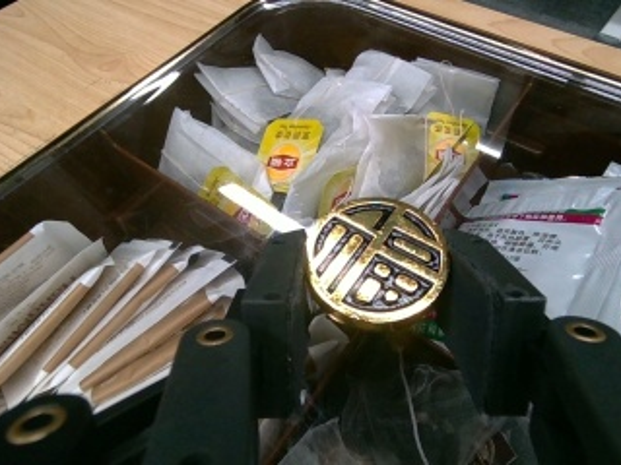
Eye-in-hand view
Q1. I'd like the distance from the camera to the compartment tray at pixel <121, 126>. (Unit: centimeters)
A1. 16.8

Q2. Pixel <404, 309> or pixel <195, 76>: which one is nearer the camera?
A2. pixel <404, 309>

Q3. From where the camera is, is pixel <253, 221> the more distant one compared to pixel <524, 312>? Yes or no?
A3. Yes

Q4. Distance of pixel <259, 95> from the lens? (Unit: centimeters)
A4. 18.7

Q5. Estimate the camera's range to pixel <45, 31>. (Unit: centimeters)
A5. 31.1

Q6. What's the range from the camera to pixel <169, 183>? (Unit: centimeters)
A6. 15.4

